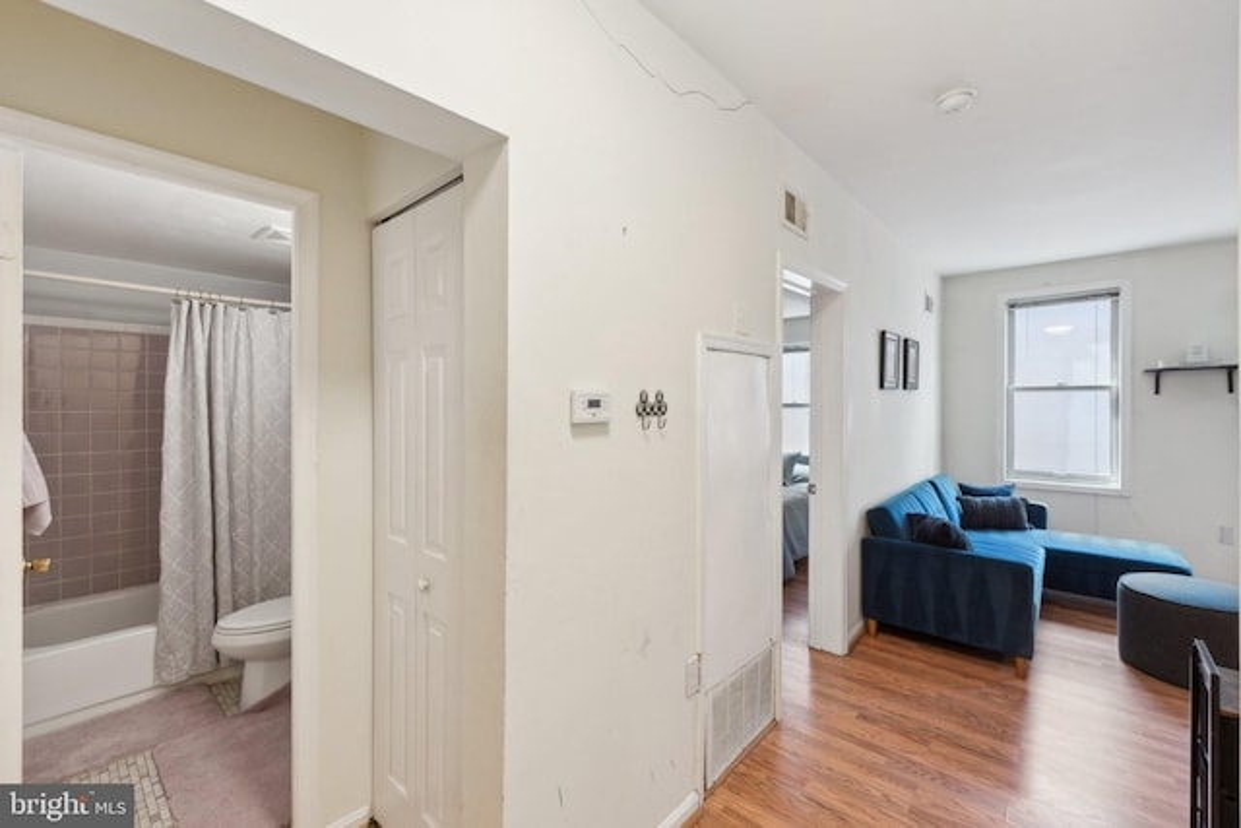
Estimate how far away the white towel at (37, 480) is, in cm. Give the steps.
Edge pixels: (26, 435), (34, 536)
Actual size ≈ 29.3 cm
Apparent size = √((34 − 26)² + (536 − 435)²) = 101 px
Focal length ≈ 530 px
Distance from the camera = focal length × actual size / apparent size = 530 × 29.3 / 101 = 153.8 cm
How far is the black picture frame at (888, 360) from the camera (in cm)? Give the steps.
Edge pixels: (890, 331), (889, 390)
Actual size ≈ 40.1 cm
Apparent size = √((890 − 889)² + (390 − 331)²) = 59 px
Distance from the camera = focal length × actual size / apparent size = 530 × 40.1 / 59 = 360.2 cm
